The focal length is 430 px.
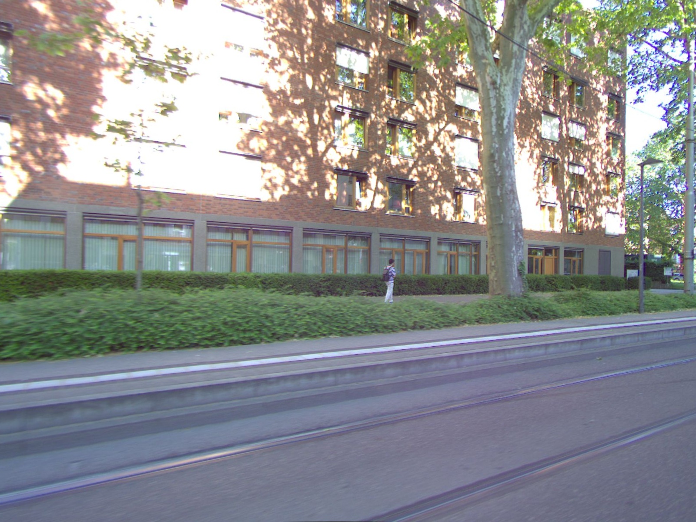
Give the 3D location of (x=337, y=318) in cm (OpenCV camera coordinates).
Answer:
(-20, 103, 796)

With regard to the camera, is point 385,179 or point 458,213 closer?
point 385,179

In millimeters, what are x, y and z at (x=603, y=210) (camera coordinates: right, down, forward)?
(20410, -3894, 34578)

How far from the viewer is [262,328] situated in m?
7.09

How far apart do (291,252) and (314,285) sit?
2.20 meters

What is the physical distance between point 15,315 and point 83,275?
948 centimetres

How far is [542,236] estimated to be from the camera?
30.2 meters

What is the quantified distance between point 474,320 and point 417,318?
1881mm

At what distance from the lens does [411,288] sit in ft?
71.6

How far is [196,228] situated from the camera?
1775 centimetres

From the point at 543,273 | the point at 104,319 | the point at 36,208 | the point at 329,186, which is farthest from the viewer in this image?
the point at 543,273

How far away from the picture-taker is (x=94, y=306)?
622cm

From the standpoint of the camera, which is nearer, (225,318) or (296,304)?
(225,318)

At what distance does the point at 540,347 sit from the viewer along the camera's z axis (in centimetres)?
711

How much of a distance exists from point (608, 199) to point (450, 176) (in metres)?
17.5

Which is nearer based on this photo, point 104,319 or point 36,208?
point 104,319

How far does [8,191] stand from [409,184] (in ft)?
58.8

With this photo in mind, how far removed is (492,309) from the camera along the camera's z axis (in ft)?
34.2

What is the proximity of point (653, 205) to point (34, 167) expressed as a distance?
6943cm

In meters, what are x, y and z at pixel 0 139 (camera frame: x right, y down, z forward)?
(-11.76, -3.94, 14.32)

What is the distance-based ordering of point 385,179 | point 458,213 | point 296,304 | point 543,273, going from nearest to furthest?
point 296,304 → point 385,179 → point 458,213 → point 543,273

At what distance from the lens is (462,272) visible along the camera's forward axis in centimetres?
2365

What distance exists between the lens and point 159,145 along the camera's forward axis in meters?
6.70
